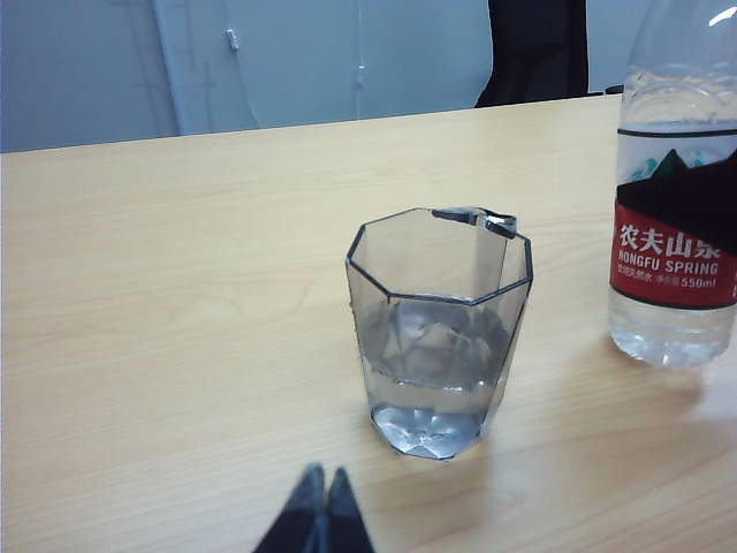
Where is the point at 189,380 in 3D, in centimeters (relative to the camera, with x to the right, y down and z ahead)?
(-10.9, 6.0, 30.4)

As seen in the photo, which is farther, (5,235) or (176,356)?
(5,235)

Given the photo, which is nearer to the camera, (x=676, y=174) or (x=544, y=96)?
(x=676, y=174)

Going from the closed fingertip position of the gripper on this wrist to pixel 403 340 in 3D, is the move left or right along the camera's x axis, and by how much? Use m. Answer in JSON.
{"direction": "right", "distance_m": 0.020}

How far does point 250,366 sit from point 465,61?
5.883ft

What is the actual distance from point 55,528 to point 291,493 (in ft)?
0.338

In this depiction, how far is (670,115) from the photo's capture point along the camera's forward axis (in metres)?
0.242

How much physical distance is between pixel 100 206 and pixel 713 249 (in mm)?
488

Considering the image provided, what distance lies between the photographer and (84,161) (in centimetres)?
58.6

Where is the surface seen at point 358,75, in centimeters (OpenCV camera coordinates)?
(-6.7, -68.9, 178.3)

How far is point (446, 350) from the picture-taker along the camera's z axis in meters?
0.216

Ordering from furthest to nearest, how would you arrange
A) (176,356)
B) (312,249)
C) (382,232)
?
(312,249) > (176,356) > (382,232)

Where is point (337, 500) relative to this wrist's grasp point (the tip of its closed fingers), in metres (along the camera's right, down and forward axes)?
(-0.009, 0.064, 0.146)

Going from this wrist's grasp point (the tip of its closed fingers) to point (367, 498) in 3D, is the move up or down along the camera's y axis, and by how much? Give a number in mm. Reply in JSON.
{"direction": "down", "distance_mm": 63}

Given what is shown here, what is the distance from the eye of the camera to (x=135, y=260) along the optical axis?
413 millimetres

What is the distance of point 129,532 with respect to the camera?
0.228 meters

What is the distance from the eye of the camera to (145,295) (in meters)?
0.374

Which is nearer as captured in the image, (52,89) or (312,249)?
(312,249)

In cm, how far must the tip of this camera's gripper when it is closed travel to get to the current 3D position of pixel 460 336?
12.3

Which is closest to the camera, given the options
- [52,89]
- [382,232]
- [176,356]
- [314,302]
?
[382,232]

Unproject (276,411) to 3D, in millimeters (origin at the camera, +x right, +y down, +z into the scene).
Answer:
(-55, 73, 284)

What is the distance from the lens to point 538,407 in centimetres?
28.6

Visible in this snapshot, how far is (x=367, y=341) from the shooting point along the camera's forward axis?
0.229 metres

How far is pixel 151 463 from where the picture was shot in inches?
10.13

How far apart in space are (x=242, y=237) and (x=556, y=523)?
0.320 m

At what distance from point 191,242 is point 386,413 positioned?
26.4cm

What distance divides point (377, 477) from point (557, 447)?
0.303ft
